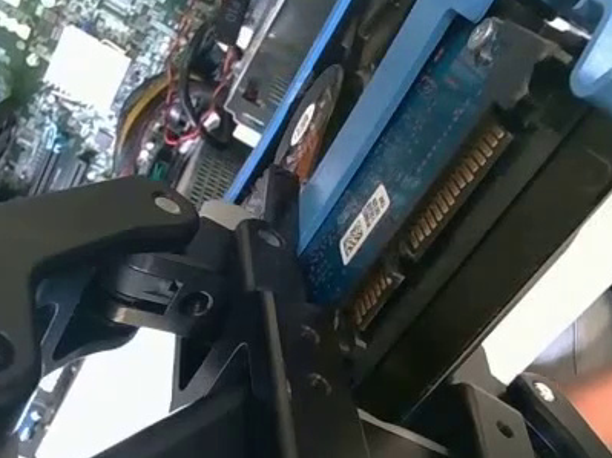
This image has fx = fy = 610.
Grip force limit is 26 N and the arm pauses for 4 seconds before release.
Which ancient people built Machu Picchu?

The Inca built Machu Picchu in the 15th century.

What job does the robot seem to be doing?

It seems to be fitting a hard drive into a computer or taking one out.

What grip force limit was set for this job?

26 N

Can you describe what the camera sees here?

The black jaws of a gripper are in the foreground, next to a hard drive with gold connector contacts and a blue frame along its side. Behind them is the inside of a computer, with a circuit board and some red, black and yellow wires.

Estimate how far from the lens the disk at (x=405, y=176) is. Give it in centimetres.

11.2

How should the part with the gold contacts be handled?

Hold it by its sides and avoid touching the contacts or the exposed circuit board.

